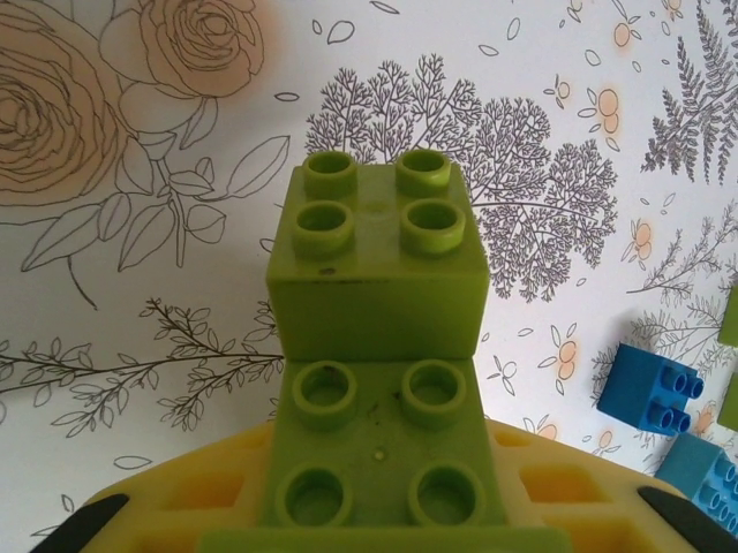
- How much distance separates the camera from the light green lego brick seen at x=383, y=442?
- 66 mm
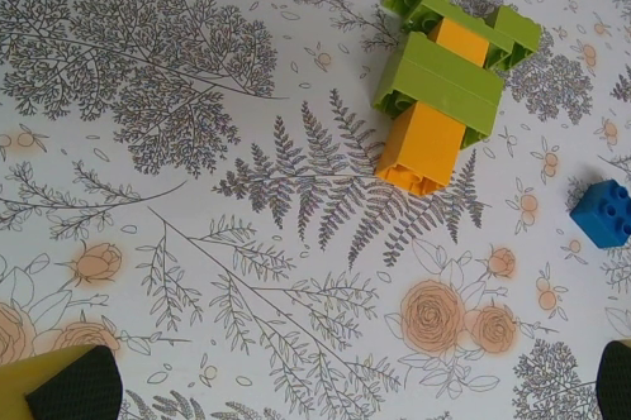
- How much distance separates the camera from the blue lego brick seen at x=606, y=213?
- 311 mm
